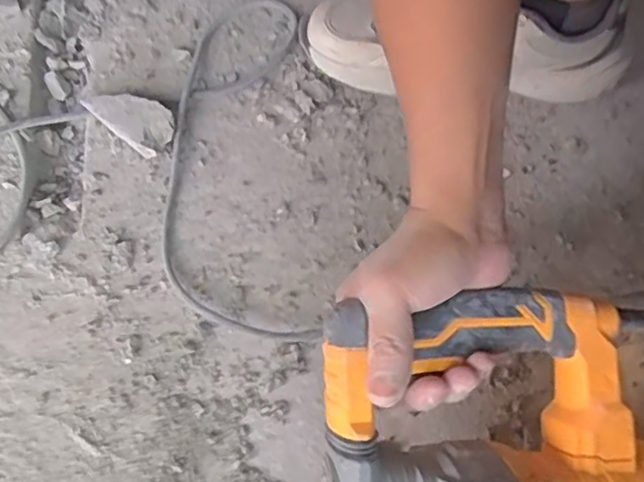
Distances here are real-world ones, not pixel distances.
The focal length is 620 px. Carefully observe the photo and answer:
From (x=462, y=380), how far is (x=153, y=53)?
0.44 metres

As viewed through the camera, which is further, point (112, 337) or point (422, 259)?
point (112, 337)

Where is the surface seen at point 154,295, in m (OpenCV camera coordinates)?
(-0.144, 0.047, 0.518)

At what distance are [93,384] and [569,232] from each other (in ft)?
1.41

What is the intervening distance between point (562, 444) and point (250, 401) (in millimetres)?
224

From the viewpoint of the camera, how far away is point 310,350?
0.51m

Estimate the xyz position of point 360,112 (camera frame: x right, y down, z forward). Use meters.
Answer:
(0.034, -0.123, 0.606)

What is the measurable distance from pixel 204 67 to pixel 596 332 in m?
0.42

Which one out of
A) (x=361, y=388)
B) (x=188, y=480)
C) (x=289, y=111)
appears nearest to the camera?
(x=361, y=388)

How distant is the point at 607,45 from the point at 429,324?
34.5 centimetres

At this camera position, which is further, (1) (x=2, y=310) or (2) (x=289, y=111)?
(2) (x=289, y=111)

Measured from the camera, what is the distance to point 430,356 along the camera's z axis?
377 millimetres

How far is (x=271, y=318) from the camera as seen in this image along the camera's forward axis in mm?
519

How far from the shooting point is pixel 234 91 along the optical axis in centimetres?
60.2

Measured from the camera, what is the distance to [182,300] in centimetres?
51.5

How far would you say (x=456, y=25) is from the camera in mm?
376

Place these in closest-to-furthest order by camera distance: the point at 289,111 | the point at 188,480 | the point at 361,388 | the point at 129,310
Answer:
1. the point at 361,388
2. the point at 188,480
3. the point at 129,310
4. the point at 289,111

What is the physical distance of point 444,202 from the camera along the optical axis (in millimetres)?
375

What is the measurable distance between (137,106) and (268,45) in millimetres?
150

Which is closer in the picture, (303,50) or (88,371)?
(88,371)

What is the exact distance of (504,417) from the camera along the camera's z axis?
51.5 cm

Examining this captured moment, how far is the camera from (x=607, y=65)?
59.9 cm

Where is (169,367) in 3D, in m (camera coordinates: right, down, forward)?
(-0.126, 0.104, 0.496)
